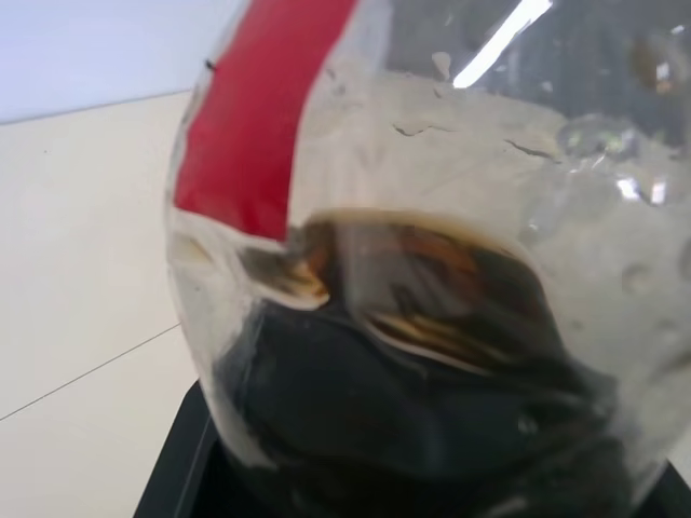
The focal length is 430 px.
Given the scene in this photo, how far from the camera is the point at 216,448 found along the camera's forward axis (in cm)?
6.5

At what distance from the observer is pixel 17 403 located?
0.616ft

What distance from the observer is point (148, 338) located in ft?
0.720

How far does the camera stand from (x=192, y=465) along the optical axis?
2.44 inches

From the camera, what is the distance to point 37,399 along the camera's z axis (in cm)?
19.0

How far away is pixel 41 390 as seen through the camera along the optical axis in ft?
0.634

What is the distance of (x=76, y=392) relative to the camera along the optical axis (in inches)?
7.61

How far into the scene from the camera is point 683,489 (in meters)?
0.079
